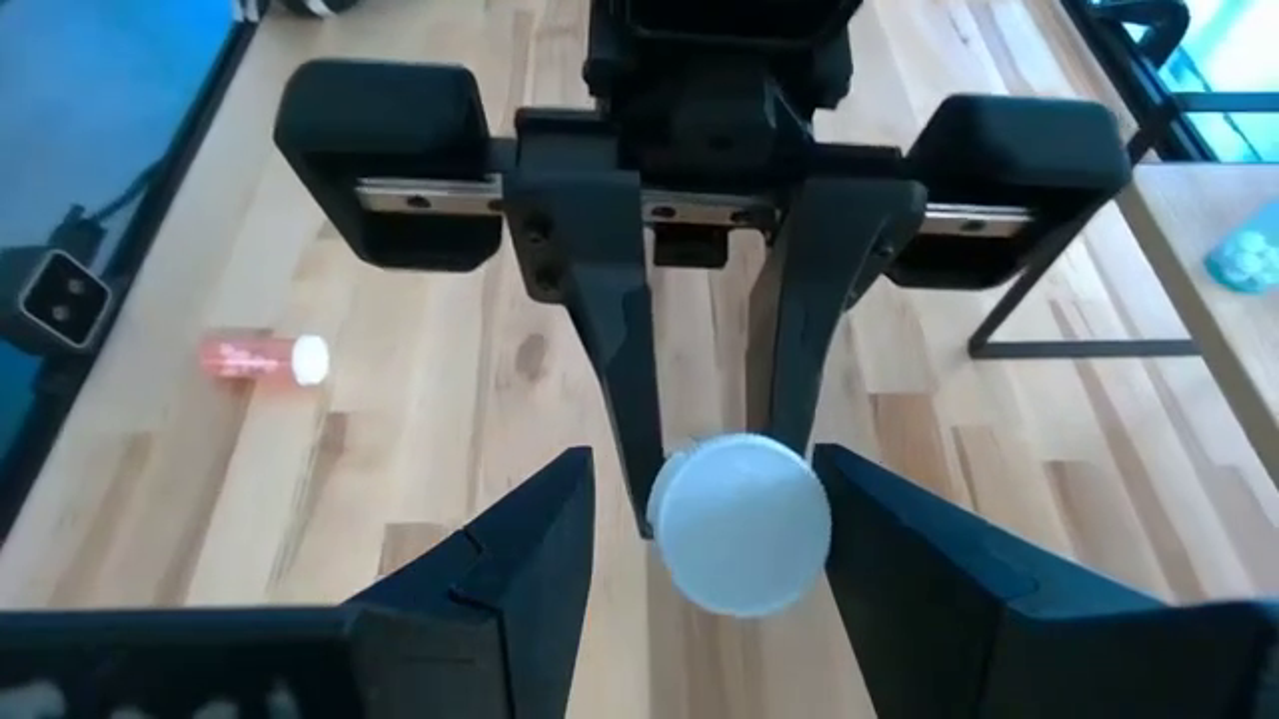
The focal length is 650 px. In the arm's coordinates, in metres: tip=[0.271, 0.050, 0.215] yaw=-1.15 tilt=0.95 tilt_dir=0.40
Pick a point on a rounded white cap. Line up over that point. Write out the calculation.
Rounded white cap: at (308, 348)
Going straight down, the gripper lands at: (714, 470)
Error right in the image ≈ -0.199 m
Error up in the image ≈ 0.160 m
Image right, in the arm's axes = (cos(yaw), sin(yaw)) = (cos(-1.15), sin(-1.15)) = (0.408, -0.913)
Image up, in the arm's axes = (-sin(yaw), cos(yaw)) = (0.913, 0.408)
Move = error right * image right + error up * image up = -0.199 * (0.408, -0.913) + 0.160 * (0.913, 0.408) = (0.065, 0.247) m
New position = tip + move = (0.271, 0.050) + (0.065, 0.247) = (0.336, 0.297) m
Length of the move = sqrt(0.065^2 + 0.247^2) = 0.255 m
Lined up already (within 0.02 m)? 0.255 >= 0.02, so no
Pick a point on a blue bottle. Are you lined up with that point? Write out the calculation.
Blue bottle: at (1242, 262)
Going straight down, the gripper lands at: (714, 470)
Error right in the image ≈ 0.210 m
Error up in the image ≈ 0.116 m
Image right, in the arm's axes = (cos(yaw), sin(yaw)) = (cos(-1.15), sin(-1.15)) = (0.408, -0.913)
Image up, in the arm's axes = (-sin(yaw), cos(yaw)) = (0.913, 0.408)
Move = error right * image right + error up * image up = 0.210 * (0.408, -0.913) + 0.116 * (0.913, 0.408) = (0.192, -0.144) m
New position = tip + move = (0.271, 0.050) + (0.192, -0.144) = (0.463, -0.094) m
Length of the move = sqrt(0.192^2 + (-0.144)^2) = 0.240 m
Lined up (within 0.02 m)? 0.240 >= 0.02, so no
